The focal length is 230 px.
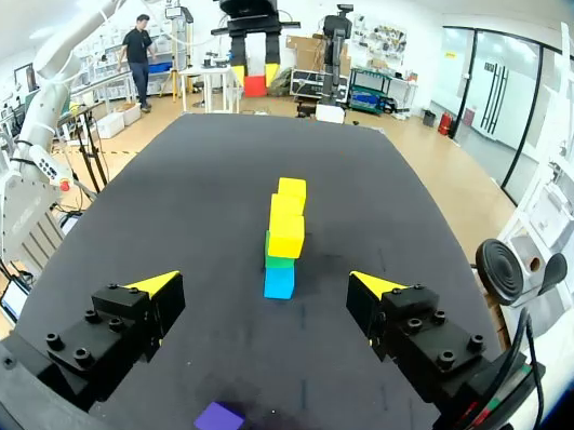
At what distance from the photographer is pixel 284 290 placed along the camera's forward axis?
23.6 centimetres

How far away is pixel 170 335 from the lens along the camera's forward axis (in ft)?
0.632

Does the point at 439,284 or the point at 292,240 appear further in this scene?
the point at 439,284

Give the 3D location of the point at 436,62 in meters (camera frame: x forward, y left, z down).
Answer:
(3.184, -3.200, -3.057)

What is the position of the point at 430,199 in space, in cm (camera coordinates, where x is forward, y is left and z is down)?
(42.7, -31.4, -2.7)

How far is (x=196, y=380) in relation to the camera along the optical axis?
0.163 meters

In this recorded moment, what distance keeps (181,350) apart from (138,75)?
3.509 m

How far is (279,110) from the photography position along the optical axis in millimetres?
3100

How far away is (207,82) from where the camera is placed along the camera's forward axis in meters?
2.406

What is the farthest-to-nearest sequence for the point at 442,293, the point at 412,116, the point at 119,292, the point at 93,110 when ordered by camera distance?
the point at 412,116 → the point at 93,110 → the point at 442,293 → the point at 119,292

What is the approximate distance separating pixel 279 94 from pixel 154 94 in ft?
8.356

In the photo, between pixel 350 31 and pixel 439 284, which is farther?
pixel 350 31

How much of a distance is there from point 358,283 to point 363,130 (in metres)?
0.686

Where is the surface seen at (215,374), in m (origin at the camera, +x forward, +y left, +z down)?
(0.173, 0.065, 0.156)

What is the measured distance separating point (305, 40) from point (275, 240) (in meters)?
4.113

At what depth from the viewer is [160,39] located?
2748 mm

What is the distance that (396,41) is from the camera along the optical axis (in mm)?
3070

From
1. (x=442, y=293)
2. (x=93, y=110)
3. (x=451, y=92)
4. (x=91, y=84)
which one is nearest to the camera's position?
(x=442, y=293)

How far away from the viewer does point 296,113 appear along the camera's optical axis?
3059 millimetres

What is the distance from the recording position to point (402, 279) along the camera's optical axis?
0.277 metres

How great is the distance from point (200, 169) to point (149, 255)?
218mm

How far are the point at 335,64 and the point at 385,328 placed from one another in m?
2.587
